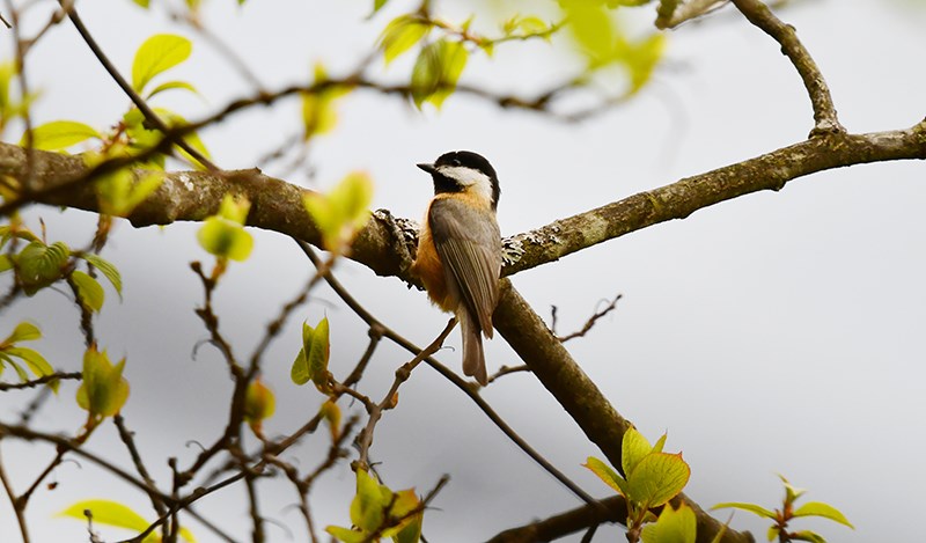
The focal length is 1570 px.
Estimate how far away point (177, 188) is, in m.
0.640
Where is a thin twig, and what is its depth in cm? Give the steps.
Location: (449, 376)
Endpoints: (296, 242), (593, 501)
Apparent size = √((593 − 296)² + (501 − 242)²) = 394 px
Physical size ≈ 18.7 cm
Depth = focal length × physical size ÷ apparent size = 1570 × 18.7 ÷ 394 = 74.5 cm
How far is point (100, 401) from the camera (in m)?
0.513
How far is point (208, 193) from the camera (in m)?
0.650
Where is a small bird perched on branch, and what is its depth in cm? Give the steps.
Location: (463, 250)
Endpoints: (456, 151), (470, 375)
Apparent size = √((470 − 456)² + (375 − 151)²) = 224 px
Physical size ≈ 13.0 cm
Depth = focal length × physical size ÷ apparent size = 1570 × 13.0 ÷ 224 = 91.1 cm
